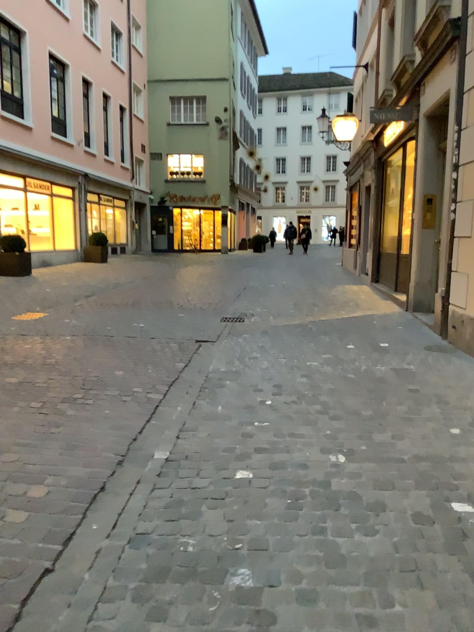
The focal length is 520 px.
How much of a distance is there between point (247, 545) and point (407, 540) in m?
0.65

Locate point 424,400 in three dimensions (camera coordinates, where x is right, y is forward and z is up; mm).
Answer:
(1357, 3748, -654)

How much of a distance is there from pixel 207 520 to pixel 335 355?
2.98 metres

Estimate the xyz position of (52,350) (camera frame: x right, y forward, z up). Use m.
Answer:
(-1.72, 4.86, -0.39)

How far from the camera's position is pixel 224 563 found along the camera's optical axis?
198 centimetres

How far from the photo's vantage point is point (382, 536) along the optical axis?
84.1 inches

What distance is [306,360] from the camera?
191 inches

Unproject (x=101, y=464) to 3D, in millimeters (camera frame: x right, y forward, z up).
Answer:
(-718, 2777, -827)

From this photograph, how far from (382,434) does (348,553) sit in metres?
1.23

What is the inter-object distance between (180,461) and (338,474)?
0.84 meters

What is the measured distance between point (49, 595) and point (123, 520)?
48 cm

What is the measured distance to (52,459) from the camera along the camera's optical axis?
280 centimetres

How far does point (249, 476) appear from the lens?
105 inches

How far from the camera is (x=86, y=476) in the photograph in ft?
8.65

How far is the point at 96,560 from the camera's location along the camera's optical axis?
201 centimetres

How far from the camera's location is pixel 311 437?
315 cm

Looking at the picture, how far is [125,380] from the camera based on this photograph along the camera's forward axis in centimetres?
420
